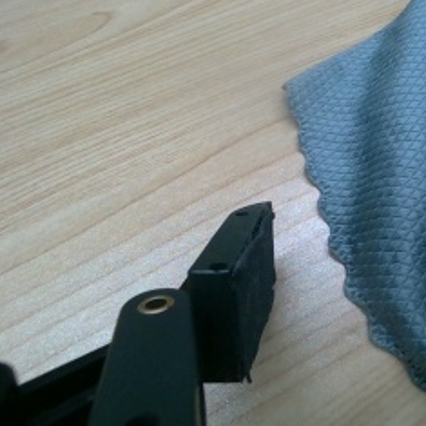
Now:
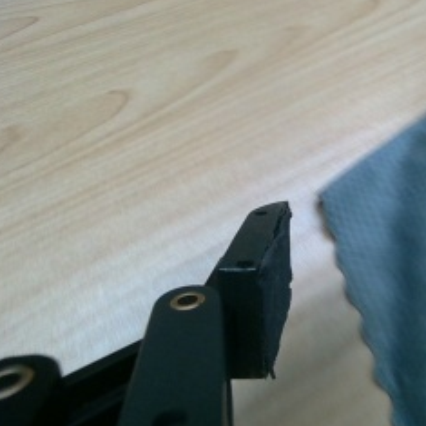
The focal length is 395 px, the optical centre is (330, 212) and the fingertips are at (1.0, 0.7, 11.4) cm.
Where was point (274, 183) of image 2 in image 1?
[242, 79]
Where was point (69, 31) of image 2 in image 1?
out of view
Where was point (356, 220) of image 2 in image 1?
[323, 109]
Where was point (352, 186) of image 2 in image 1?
[319, 77]
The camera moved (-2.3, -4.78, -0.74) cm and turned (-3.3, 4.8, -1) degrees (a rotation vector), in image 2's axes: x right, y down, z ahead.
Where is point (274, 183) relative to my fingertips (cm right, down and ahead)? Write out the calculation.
In image 1: (242, 79)
Lens distortion: small
Corrected for the turn = (242, 79) rotated by (3.3, -4.8, 1) degrees = (207, 48)
Shift in y = 48 - 183 = -135 px
Pixels from centre = 48 - 212 = -164 px
Depth = (focal length * move down - pixels from centre * move ahead) / shift = (395 * (-4.78) - (-164) * (-0.74)) / (-135) = (-1888.1 - 121.36) / (-135) = -2009.46 / (-135) = 14.9 cm
Right of the camera = (x - centre x) * depth / focal length = (274 - 330) * 14.9 / 395 = -2.1 cm
Down from the camera = (y - centre y) * depth / focal length = (183 - 212) * 14.9 / 395 = -1.1 cm
Offset = (right, down, depth) - fingertips = (-2.1, -1.1, 14.9) - (1.0, 0.7, 11.4) = (-3.1, -1.8, 3.5) cm
Would closing now pinch that exact spot? no
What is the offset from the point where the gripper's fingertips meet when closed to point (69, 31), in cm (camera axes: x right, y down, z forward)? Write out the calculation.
In image 1: out of view, so can't triangulate
Depth by eye ≈ 17.7 cm
Right of the camera = (x - centre x) * depth / focal length = (69 - 330) * 17.7 / 395 = -11.7 cm
Down from the camera = (y - centre y) * depth / focal length = (31 - 212) * 17.7 / 395 = -8.1 cm
Offset = (right, down, depth) - fingertips = (-11.7, -8.1, 17.7) - (1.0, 0.7, 11.4) = (-12.7, -8.8, 6.3) cm
Would closing now pinch that exact spot? no
